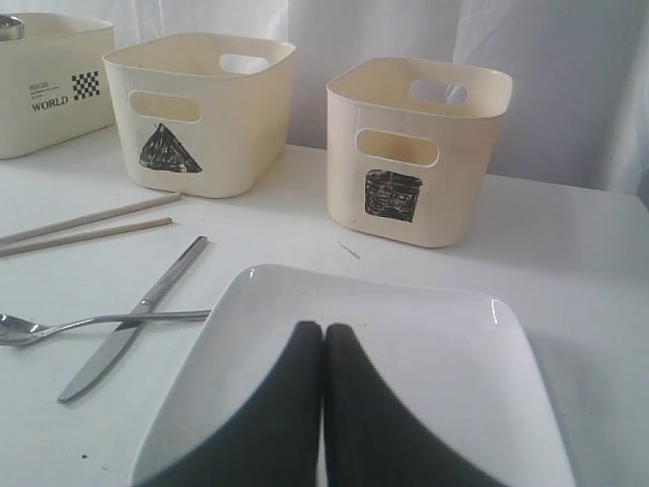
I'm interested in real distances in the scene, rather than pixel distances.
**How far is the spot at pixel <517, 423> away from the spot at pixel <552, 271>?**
0.213 meters

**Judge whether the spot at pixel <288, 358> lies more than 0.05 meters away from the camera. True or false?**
true

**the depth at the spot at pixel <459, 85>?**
The depth is 0.640 meters.

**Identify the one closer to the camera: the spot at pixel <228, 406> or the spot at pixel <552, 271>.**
Closer: the spot at pixel <228, 406>

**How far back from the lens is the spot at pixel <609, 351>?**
About 0.395 meters.

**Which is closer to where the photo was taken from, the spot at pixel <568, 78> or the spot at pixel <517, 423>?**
It's the spot at pixel <517, 423>.

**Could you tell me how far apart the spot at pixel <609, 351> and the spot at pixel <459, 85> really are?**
It's about 0.372 meters.

